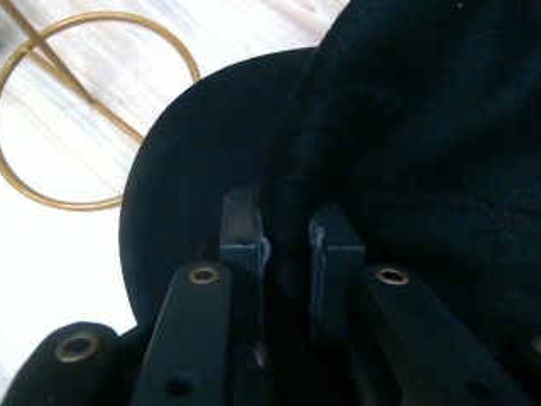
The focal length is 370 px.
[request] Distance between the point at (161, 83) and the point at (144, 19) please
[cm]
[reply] 5.9
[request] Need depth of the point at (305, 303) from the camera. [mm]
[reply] 87
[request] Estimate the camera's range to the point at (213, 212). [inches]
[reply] 6.1
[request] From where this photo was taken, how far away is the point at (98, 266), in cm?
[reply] 23.6
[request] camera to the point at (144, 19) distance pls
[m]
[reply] 0.282
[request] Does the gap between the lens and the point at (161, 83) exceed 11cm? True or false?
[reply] True.
